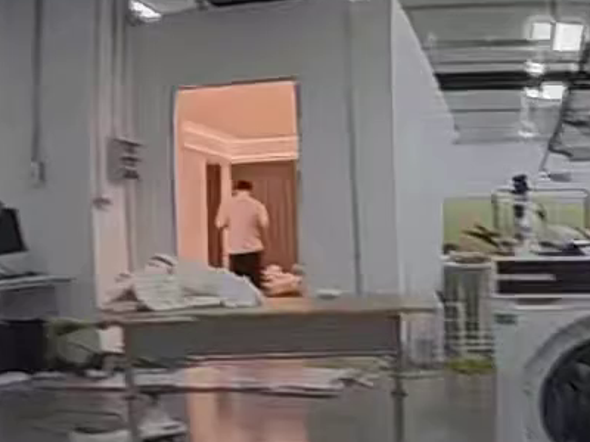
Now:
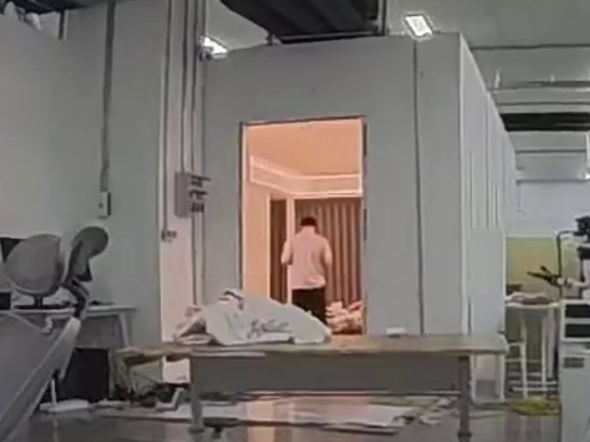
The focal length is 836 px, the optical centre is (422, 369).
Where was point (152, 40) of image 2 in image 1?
[82, 6]
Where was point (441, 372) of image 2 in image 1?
[375, 332]
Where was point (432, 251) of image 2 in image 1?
[368, 212]
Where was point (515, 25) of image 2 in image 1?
out of view
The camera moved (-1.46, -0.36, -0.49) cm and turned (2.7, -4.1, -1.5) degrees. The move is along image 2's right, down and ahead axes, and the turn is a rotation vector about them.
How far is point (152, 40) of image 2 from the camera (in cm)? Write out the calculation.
Match in image 1: (82, 6)
Lens distortion: too large to triangulate
Estimated depth ≈ 651.2 cm
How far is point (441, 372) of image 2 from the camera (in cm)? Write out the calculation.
Match in image 1: (375, 332)
Lens distortion: small
With the camera's turn undone = (375, 332) rotated by (-2.7, 4.1, 1.5) degrees = (435, 371)
Parallax in x = 435 - 441 = -6 px, too small to triangulate
Estimated depth ≈ 217.8 cm
